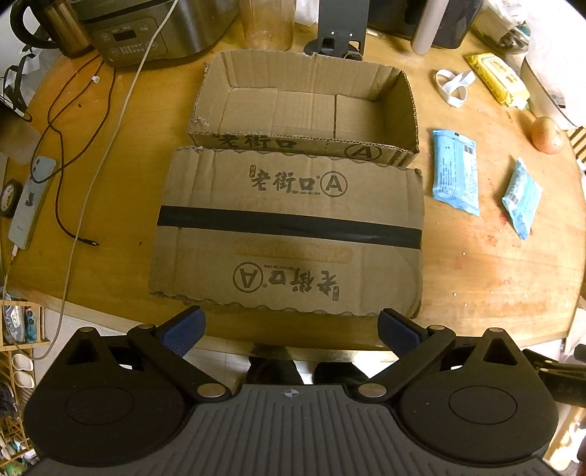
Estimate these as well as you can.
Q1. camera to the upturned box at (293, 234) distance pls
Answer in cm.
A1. 21.2 cm.

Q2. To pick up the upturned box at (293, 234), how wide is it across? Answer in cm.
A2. Around 13.0 cm across.

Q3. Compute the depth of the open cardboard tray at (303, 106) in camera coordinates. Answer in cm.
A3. 32.5 cm.

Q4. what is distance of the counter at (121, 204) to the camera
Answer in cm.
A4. Maybe 30.2 cm.

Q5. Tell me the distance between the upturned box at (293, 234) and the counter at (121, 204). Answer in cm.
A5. roughly 24.2 cm

